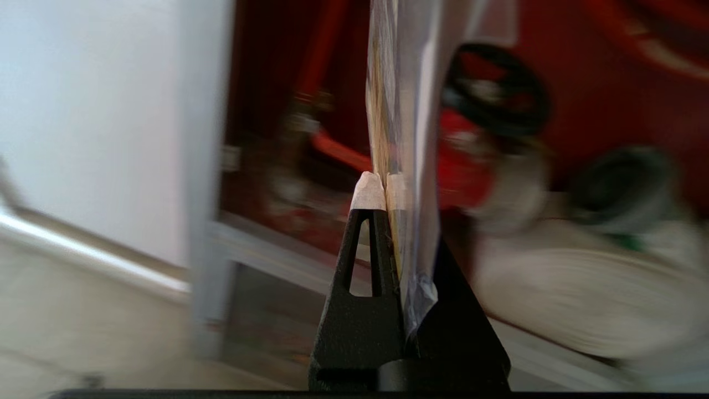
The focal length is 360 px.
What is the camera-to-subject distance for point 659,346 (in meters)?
0.461

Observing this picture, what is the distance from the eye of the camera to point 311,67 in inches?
13.64

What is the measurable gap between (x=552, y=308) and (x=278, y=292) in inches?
15.07

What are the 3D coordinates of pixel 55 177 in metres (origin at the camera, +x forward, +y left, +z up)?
(0.868, 0.721, 0.044)

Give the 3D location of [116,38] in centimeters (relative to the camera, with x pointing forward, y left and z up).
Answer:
(53.0, 35.0, 23.0)

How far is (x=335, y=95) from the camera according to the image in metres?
0.404

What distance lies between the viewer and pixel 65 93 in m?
0.641

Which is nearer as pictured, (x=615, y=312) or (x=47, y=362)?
(x=615, y=312)

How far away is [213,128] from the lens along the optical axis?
30.4cm

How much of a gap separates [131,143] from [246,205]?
0.400 metres

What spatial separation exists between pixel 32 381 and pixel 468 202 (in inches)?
52.46

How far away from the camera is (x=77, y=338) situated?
1.112 meters

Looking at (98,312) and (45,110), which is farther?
(98,312)

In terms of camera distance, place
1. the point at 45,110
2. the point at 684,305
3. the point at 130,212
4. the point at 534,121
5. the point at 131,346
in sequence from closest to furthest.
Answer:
the point at 534,121
the point at 684,305
the point at 45,110
the point at 130,212
the point at 131,346

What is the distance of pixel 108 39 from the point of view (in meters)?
0.535

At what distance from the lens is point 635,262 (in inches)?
15.24

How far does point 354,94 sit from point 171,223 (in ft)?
2.281

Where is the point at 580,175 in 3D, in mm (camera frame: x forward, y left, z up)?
(426, -268, 24)

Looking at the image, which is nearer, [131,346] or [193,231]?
[193,231]

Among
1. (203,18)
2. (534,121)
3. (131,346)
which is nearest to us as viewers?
(203,18)

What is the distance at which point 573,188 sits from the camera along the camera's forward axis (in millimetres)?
426

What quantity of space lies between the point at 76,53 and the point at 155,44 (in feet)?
0.517

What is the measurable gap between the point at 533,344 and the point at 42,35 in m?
0.855
